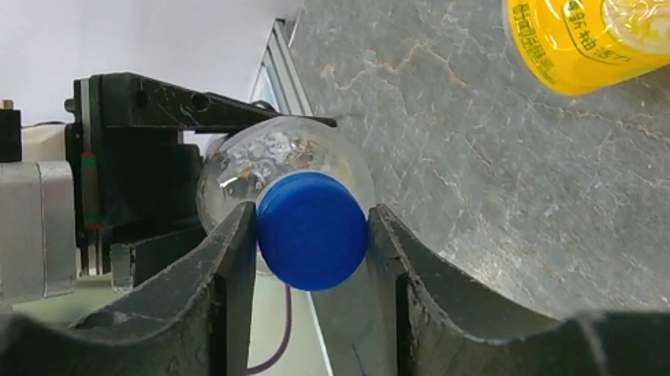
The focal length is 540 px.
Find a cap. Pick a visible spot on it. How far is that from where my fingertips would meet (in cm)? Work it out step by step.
Where the fingertips would meet: pixel (311, 214), depth: about 14.9 cm
Cap: pixel (313, 234), depth: about 14.1 cm
Forward = object depth - fingertip depth = 14.1 - 14.9 = -0.8 cm
Right of the fingertips: about 0.1 cm
Down from the fingertips: about 0.4 cm
Distance = sqrt(forward^2 + right^2 + down^2) = sqrt((-0.8)^2 + 0.1^2 + 0.4^2) = 0.9 cm
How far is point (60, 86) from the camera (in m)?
0.78
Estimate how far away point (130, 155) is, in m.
0.22
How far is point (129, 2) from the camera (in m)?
0.71
